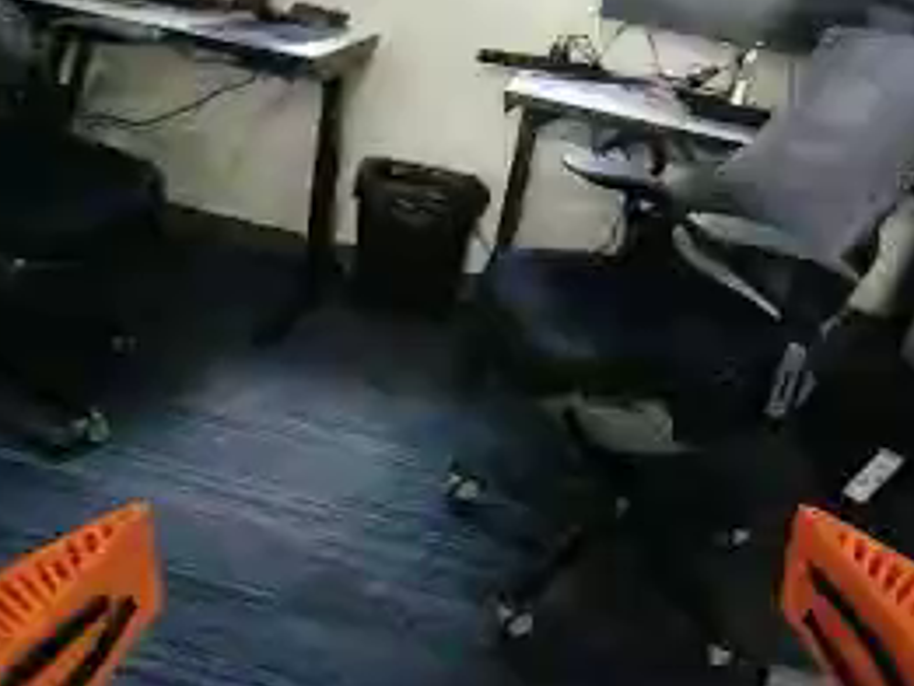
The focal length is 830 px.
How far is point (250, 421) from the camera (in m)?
1.873
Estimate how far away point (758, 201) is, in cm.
139.0
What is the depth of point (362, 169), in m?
2.410
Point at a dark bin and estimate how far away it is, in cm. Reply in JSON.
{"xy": [414, 211], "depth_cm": 235.5}
